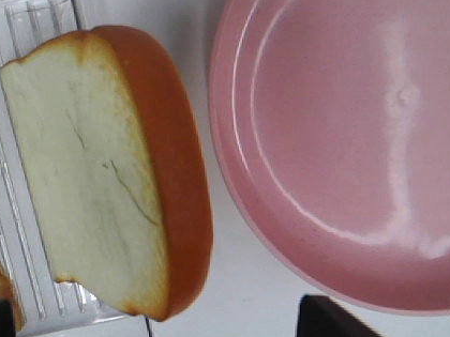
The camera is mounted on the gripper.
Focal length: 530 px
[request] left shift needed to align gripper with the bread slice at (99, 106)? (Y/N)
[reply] Y
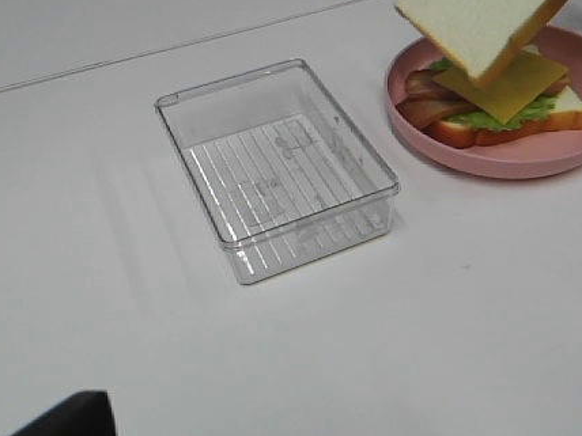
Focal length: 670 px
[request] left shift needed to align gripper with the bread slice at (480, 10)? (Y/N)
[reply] N
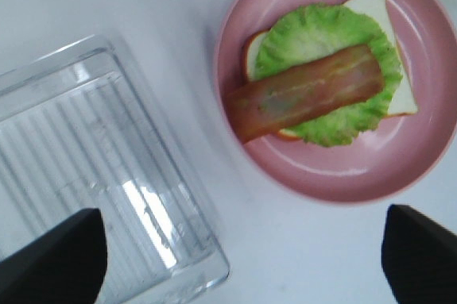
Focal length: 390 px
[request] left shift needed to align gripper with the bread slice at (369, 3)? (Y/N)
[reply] N
